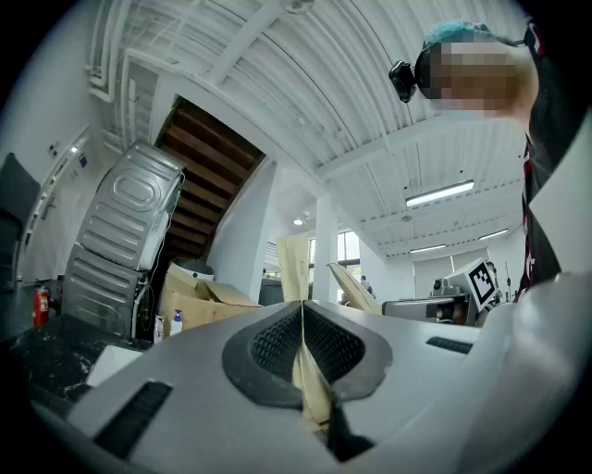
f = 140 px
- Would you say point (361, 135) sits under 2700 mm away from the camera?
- yes
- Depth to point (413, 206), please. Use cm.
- approximately 243.0 cm
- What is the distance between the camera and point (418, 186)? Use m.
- approximately 1.855 m
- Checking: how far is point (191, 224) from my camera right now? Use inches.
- approximately 72.3 in
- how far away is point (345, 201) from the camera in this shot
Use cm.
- approximately 253.1 cm
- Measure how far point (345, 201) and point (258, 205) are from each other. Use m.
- approximately 1.713 m
